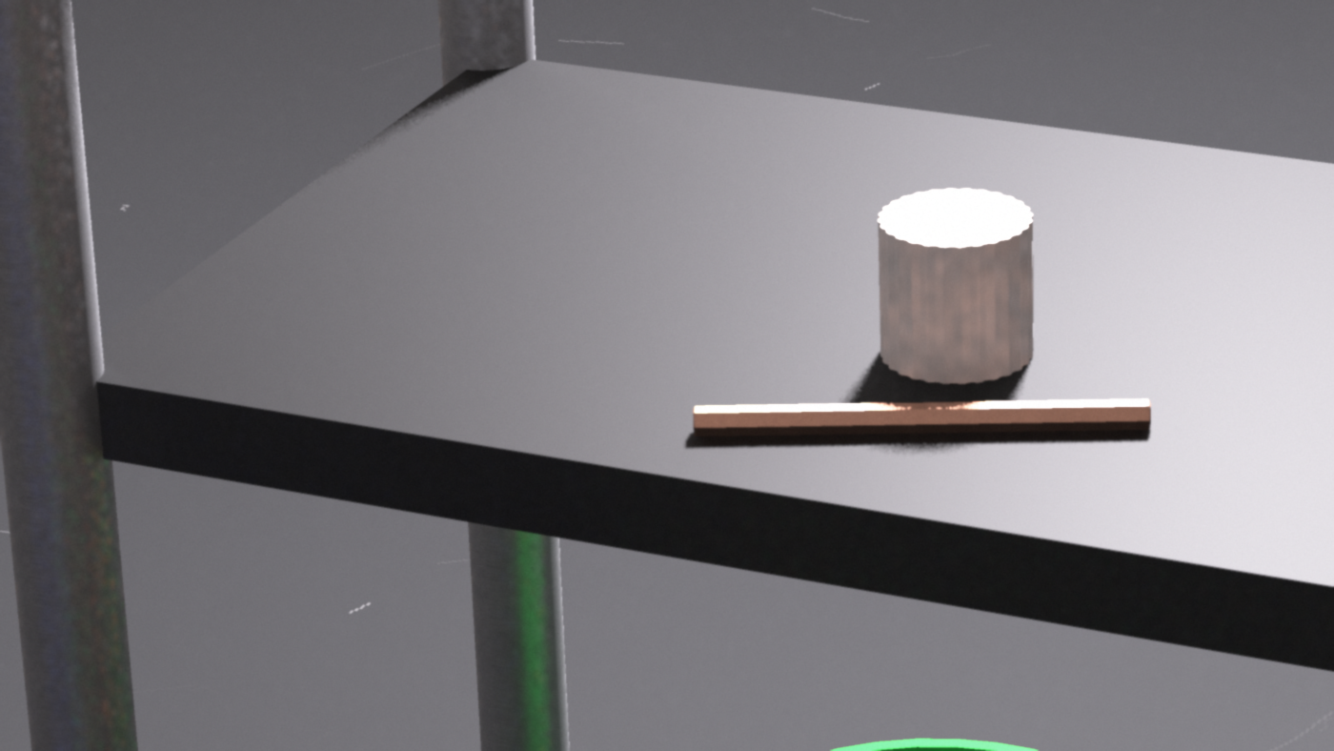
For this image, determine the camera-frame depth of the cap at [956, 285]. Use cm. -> 82.9 cm
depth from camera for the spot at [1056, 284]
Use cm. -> 87.4 cm
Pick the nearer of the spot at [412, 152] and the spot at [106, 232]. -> The spot at [412, 152]
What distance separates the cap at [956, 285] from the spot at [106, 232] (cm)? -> 70.5 cm
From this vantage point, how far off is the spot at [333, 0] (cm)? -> 168.3 cm
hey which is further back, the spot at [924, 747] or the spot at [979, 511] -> The spot at [924, 747]
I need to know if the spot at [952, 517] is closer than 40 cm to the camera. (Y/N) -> N
